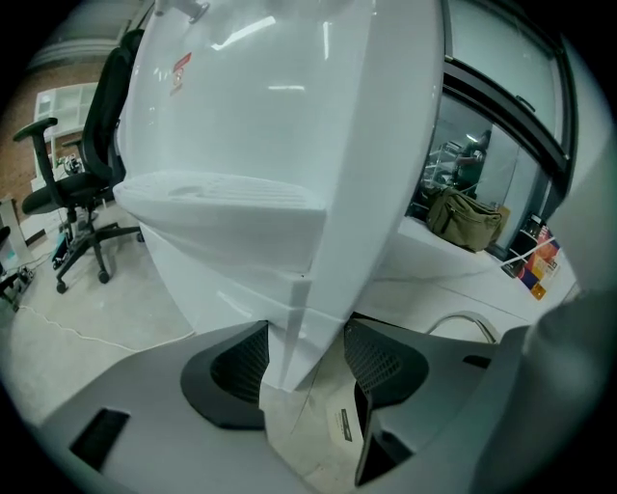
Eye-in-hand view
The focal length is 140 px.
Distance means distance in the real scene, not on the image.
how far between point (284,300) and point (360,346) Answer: around 0.062m
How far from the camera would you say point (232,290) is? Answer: around 0.109m
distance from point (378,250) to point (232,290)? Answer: around 0.110m
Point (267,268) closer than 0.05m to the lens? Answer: no
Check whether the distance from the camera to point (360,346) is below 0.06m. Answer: no
